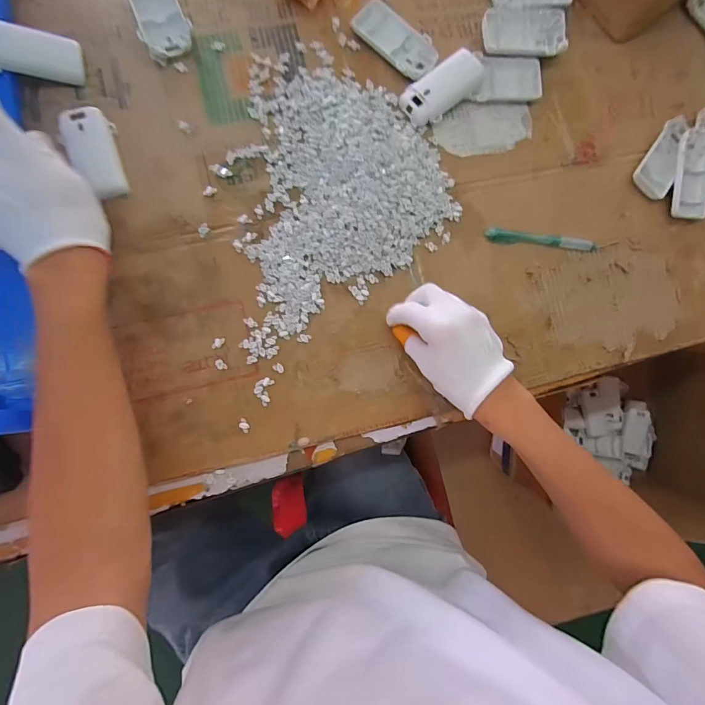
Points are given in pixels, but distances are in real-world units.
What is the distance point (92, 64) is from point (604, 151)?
0.55 metres

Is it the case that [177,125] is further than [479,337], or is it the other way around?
[177,125]

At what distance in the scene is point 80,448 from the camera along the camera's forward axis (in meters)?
0.29

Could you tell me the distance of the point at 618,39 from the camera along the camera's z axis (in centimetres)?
45.1

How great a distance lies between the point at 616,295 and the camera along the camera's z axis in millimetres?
438

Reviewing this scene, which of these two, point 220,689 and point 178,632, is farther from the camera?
point 178,632

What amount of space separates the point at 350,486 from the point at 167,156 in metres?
0.44

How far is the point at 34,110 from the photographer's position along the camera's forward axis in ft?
1.30

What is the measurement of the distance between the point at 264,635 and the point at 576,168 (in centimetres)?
58.3

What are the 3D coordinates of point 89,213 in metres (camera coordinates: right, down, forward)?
(-0.222, -0.118, 0.339)

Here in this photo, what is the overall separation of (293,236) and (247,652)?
0.39m

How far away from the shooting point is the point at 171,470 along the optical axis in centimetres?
38.4

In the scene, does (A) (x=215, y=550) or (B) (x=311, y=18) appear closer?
(B) (x=311, y=18)

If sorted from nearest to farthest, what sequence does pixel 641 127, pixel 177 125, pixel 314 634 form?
pixel 314 634
pixel 177 125
pixel 641 127

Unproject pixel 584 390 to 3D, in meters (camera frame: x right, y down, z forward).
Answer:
(0.453, 0.075, 0.761)

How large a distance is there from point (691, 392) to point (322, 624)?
0.74 metres

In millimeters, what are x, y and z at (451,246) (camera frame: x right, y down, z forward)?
(107, -114, 423)

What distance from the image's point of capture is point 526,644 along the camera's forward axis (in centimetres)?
30.3

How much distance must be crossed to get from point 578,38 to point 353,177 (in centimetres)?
32.5

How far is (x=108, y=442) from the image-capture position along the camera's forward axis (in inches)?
11.88

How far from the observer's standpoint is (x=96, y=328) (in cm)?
31.8

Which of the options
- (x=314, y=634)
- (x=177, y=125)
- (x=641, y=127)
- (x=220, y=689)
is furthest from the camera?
(x=641, y=127)

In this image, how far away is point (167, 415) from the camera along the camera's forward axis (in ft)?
1.26
